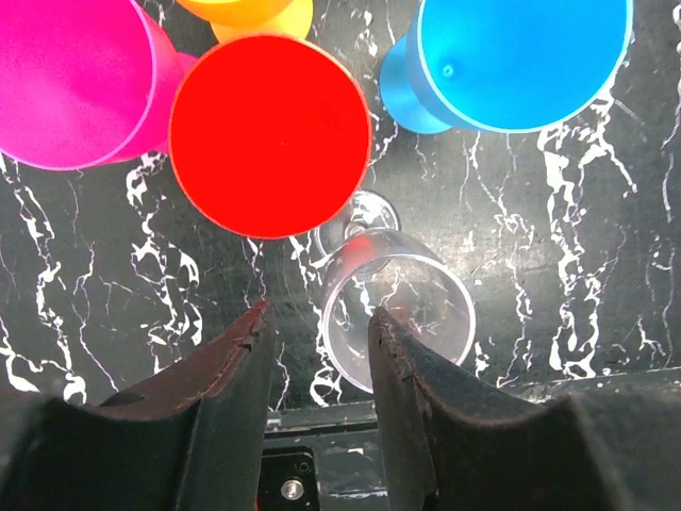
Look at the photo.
Relative to the camera, is the surface at (366, 73) nearer than the surface at (562, 380)?
Yep
Is the surface at (303, 336) more distant from the camera than 20 centimeters?
Yep
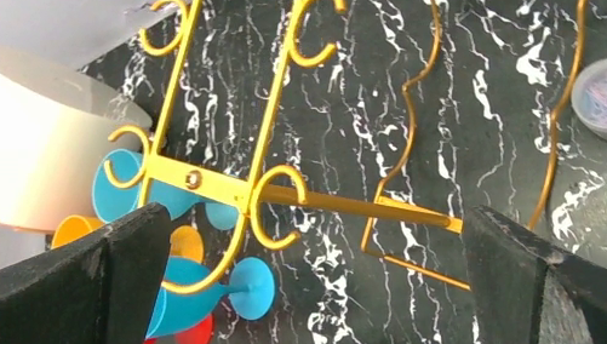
Relative to the camera, is the surface at (136, 293) nearer than the surface at (448, 245)?
Yep
Is the surface at (222, 86) more distant from the camera than 130 centimeters?
Nope
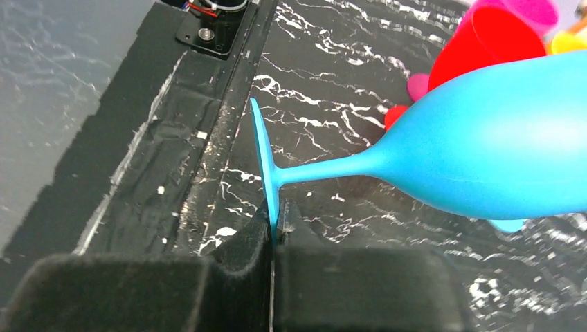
Relative to the camera, is the surface at (428, 160) nearer than the surface at (203, 101)?
Yep
Is the surface at (436, 118) more distant from the camera than 30 centimeters?
Nope
